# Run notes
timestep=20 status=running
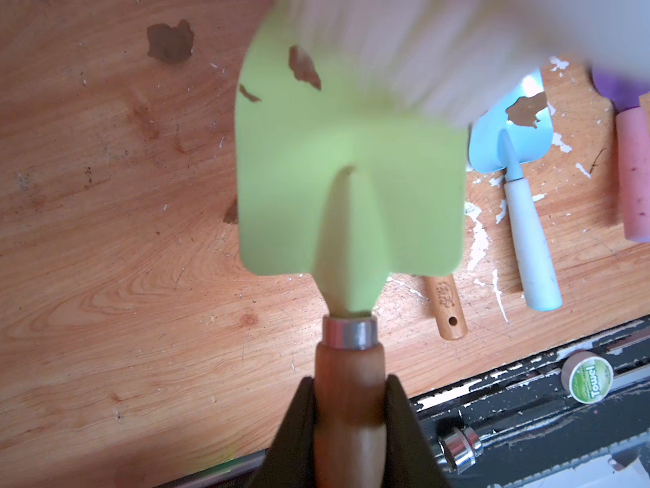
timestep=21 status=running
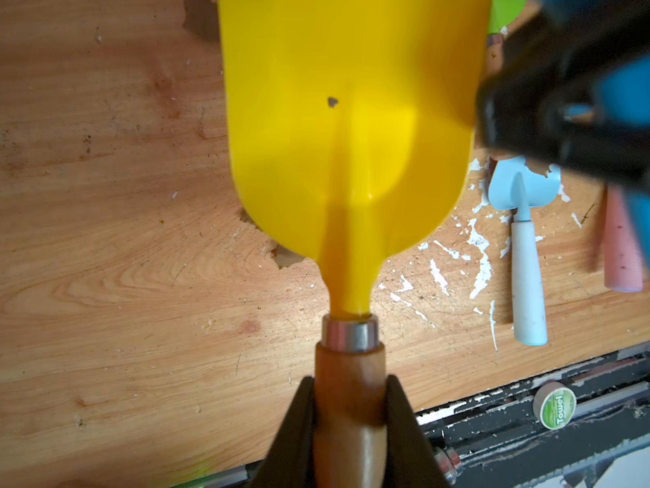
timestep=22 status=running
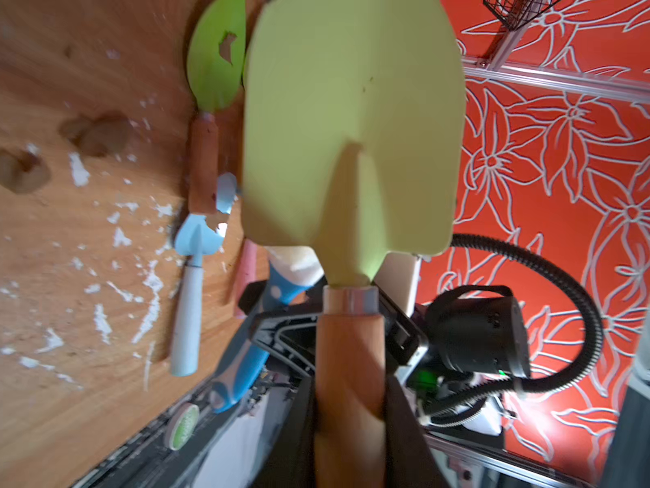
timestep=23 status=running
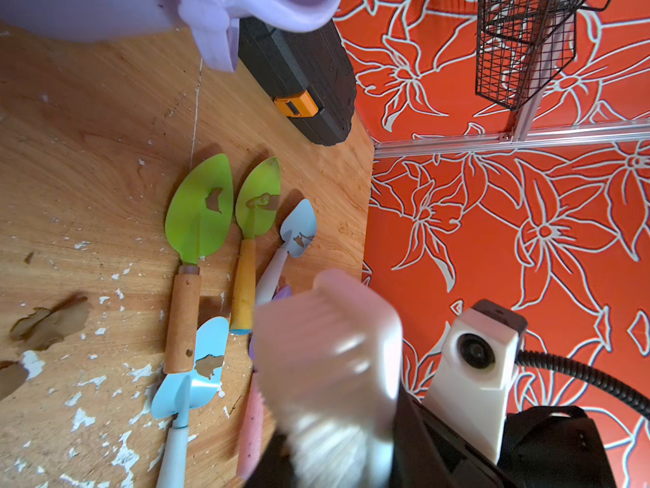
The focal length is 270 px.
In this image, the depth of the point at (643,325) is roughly 52.8 centimetres.
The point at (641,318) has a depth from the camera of 53.2 centimetres.
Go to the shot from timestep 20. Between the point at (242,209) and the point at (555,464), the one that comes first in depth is the point at (242,209).
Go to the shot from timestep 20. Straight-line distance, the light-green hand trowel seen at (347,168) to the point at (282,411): 24.6 centimetres.
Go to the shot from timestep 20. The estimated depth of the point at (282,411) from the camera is 25.9 centimetres.
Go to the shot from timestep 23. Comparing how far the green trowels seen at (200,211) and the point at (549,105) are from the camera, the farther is the point at (549,105).
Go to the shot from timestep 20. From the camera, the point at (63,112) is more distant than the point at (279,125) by 13.6 centimetres.
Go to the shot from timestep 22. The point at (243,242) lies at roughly 40.6 centimetres from the camera.
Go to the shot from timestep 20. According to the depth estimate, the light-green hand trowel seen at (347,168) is 8.1 centimetres from the camera.
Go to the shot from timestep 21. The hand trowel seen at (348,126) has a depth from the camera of 8.6 centimetres.
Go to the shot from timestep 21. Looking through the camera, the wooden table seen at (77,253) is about 20.5 centimetres away.
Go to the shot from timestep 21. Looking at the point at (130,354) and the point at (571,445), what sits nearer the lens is the point at (130,354).
